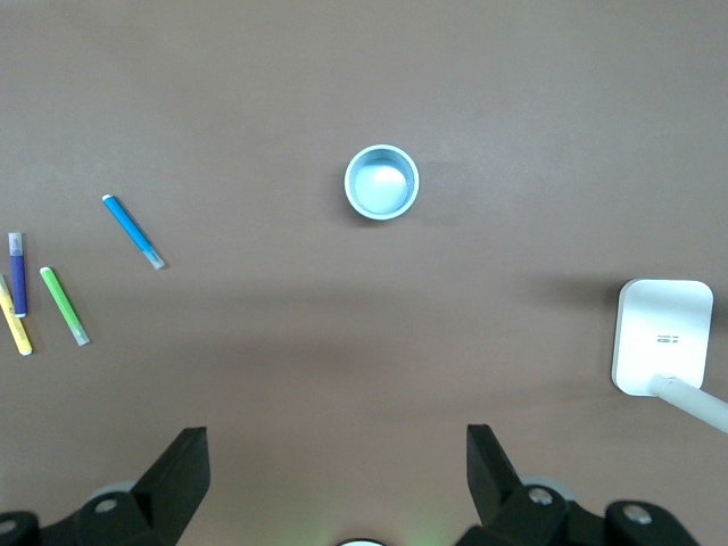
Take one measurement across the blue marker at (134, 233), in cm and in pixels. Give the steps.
Physical span ≈ 13.3 cm
Edge pixels: (105, 194), (160, 267)
Span in the image = √((160 − 105)² + (267 − 194)²) = 91 px
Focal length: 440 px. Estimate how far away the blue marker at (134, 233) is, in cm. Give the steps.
Depth = focal length × physical span ÷ span in the image = 440 × 13.3 ÷ 91 = 64.3 cm
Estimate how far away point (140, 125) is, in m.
0.642
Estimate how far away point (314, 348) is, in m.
0.668
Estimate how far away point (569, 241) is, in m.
0.622
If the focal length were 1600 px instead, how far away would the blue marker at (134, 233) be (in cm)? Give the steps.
Depth = focal length × physical span ÷ span in the image = 1600 × 13.3 ÷ 91 = 233.8 cm
